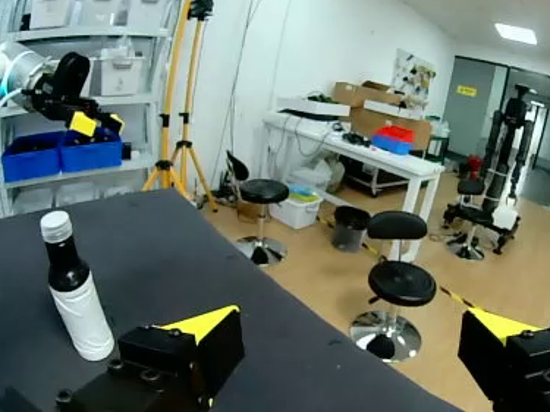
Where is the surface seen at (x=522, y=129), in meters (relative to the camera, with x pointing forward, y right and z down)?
(2.177, 2.306, -0.761)

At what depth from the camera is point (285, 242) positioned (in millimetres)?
2258

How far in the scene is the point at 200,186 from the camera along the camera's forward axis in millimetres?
2735

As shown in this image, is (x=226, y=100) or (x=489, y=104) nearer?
(x=226, y=100)

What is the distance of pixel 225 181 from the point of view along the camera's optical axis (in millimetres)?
2906

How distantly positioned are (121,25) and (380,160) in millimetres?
1891

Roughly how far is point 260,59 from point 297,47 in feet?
1.42

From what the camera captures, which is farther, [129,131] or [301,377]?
[129,131]

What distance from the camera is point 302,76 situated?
2.94 meters

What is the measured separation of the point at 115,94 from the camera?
5.266 ft

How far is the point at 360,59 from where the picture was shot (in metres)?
3.26

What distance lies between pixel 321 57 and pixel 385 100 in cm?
83.8

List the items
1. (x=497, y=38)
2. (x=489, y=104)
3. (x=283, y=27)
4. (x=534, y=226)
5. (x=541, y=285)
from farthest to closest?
(x=489, y=104) > (x=497, y=38) > (x=534, y=226) > (x=283, y=27) > (x=541, y=285)

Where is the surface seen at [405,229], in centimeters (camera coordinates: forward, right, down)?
(132.4, 59.4, 10.9)

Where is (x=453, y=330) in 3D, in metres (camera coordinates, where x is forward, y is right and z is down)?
(1.402, 0.955, 0.711)

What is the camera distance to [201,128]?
8.364ft

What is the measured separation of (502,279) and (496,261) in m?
0.30

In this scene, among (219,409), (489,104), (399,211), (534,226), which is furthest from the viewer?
(489,104)

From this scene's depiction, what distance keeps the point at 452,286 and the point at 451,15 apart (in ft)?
12.10

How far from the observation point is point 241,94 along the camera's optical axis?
2642 millimetres

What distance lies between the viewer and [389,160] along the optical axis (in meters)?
1.74

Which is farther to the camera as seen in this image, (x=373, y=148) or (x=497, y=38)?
(x=497, y=38)

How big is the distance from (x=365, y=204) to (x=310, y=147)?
95.3 centimetres
